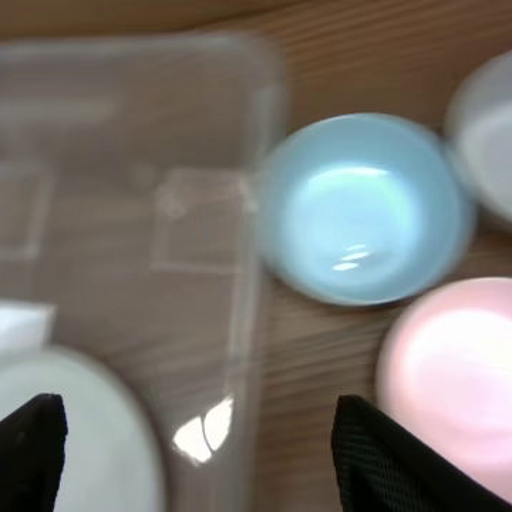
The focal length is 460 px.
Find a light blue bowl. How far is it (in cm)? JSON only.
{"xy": [363, 204], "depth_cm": 32.0}
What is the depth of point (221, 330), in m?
0.323
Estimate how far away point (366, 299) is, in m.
0.291
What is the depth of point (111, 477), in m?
0.312
